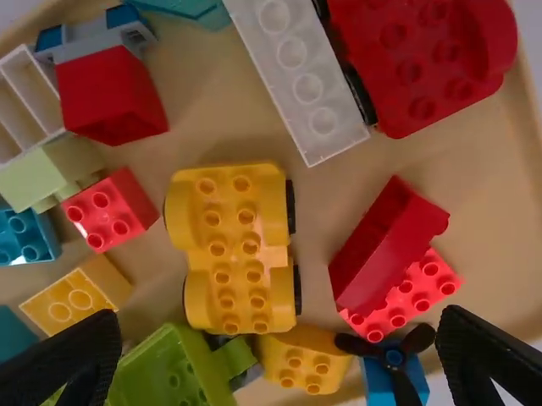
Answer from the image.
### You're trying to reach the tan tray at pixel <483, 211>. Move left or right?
right

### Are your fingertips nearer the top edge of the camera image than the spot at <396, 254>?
no

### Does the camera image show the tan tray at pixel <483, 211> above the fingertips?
yes

